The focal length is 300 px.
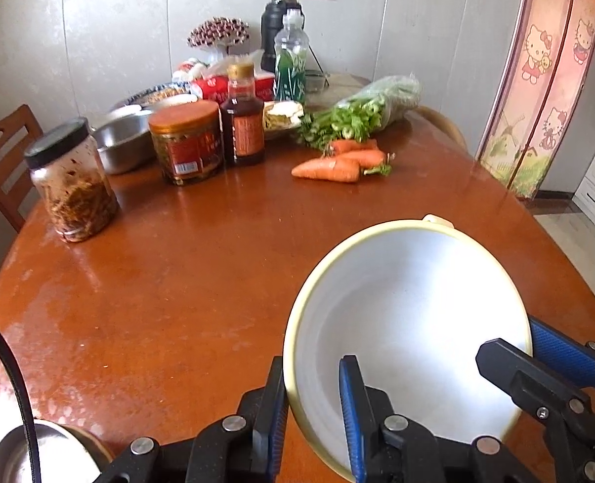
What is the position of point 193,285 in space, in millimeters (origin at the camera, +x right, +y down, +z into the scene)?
(-99, 40, 274)

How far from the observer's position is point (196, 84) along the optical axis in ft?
1.856

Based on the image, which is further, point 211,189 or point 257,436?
point 211,189

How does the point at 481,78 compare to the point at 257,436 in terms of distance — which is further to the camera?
the point at 481,78

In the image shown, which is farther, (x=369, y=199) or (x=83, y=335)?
(x=369, y=199)

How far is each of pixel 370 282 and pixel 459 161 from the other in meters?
0.489

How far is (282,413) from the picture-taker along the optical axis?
3.30 inches

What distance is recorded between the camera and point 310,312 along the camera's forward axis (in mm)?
112

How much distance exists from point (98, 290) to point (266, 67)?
61.1 cm

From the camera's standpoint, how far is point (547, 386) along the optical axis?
0.234ft

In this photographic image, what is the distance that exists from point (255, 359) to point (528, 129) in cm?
208.2

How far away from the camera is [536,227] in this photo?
37.2 cm

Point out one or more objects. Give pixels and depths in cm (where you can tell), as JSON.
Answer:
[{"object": "brown table", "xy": [181, 288], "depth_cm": 27.1}, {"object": "white bowl", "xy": [408, 317], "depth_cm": 14.1}, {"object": "steel bowl", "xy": [44, 481]}, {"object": "glass jar", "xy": [73, 178]}, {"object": "red-lidded jar", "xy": [186, 140], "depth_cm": 36.3}, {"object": "steel basin", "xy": [122, 140]}]

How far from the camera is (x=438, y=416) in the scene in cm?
11.8

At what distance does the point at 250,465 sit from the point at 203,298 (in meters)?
0.214

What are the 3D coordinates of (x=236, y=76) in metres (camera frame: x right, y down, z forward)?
(-0.082, -0.220, 0.353)

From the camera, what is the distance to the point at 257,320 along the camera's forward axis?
0.248 meters

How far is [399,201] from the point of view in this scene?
38.4 cm
